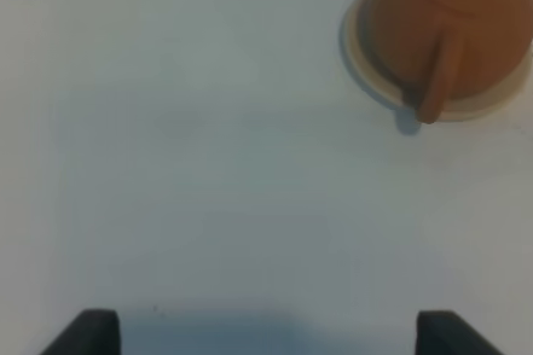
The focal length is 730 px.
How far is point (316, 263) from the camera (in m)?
0.354
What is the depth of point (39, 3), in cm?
42.9
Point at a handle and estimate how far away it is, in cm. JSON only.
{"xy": [450, 45], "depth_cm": 36.3}
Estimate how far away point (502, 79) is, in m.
0.394
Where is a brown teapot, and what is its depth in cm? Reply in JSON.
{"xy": [450, 9], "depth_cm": 36.2}
